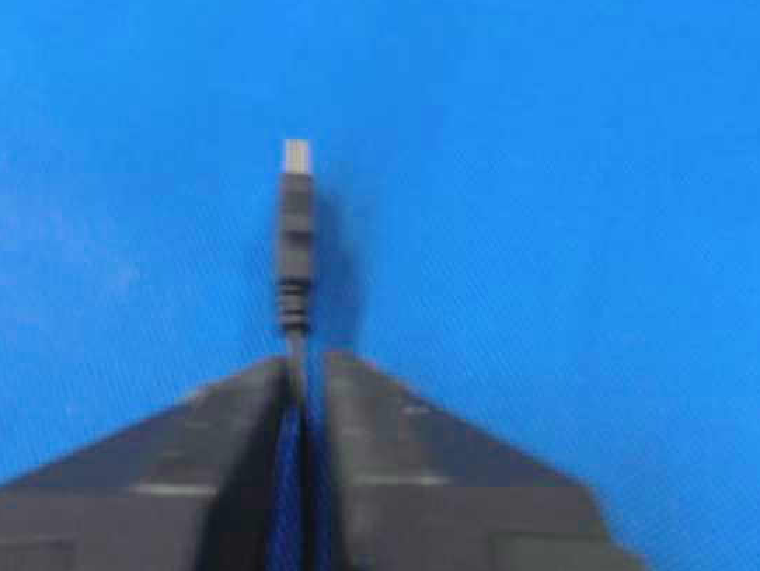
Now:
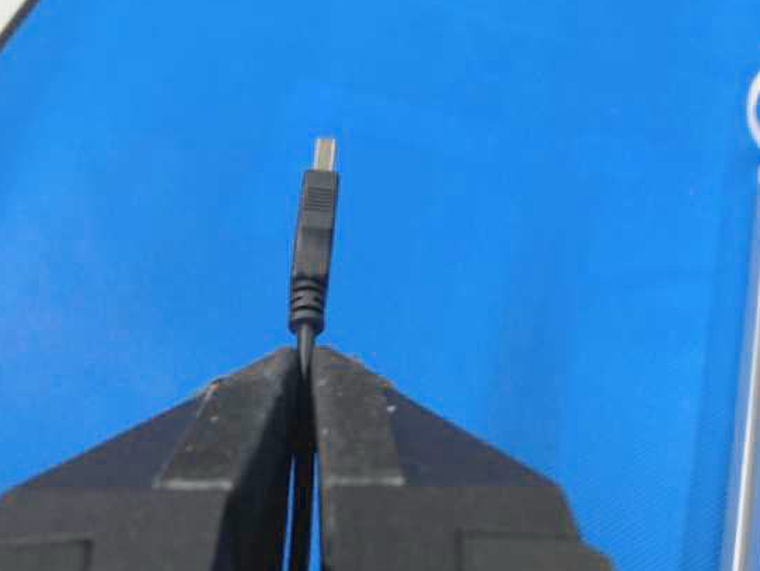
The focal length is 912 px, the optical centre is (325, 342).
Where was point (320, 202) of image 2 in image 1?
moved
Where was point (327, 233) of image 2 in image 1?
moved
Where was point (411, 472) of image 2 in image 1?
on the gripper
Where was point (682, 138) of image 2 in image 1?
out of view
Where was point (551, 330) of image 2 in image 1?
[618, 187]
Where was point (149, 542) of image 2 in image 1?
on the gripper
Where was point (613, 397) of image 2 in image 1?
[707, 266]
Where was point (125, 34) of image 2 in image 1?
out of view
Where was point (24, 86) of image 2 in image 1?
out of view
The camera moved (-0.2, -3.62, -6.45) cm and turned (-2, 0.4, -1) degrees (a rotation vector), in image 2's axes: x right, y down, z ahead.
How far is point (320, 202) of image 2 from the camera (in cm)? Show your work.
In image 1: it moved, so can't triangulate
Depth ≈ 17.2 cm
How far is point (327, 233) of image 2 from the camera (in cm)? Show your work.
In image 1: it moved, so can't triangulate
Depth ≈ 16.9 cm
